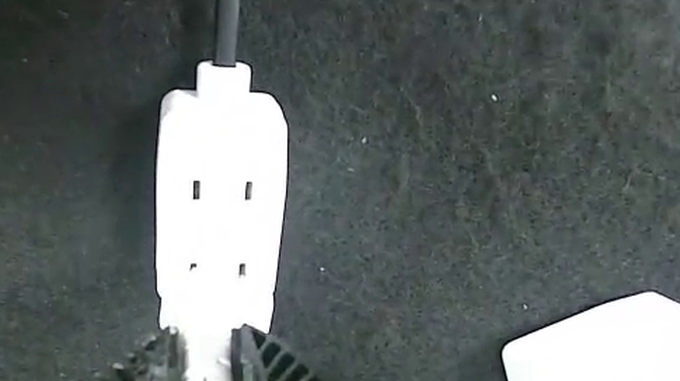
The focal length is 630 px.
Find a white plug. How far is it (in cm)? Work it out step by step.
Location: (222, 132)
Opposite edges: (155, 244), (278, 248)
Span in pixels = √((278 − 155)² + (248 − 244)²) = 123 px
Physical span ≈ 2.6 cm
Distance from the camera = focal length × physical span ÷ span in pixels = 630 × 2.6 ÷ 123 = 13.3 cm
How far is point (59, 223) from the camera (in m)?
0.161
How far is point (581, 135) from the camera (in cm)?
16.0
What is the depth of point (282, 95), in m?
0.151
